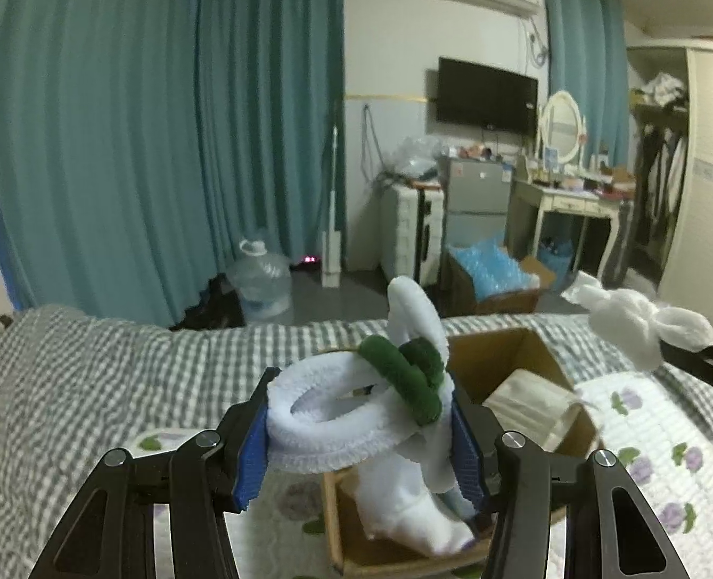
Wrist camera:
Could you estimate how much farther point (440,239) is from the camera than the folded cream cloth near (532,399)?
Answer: 1.52 m.
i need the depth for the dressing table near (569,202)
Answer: 1.66 m.
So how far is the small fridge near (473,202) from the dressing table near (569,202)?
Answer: 0.66 m.
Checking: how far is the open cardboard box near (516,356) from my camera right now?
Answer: 0.32 m.
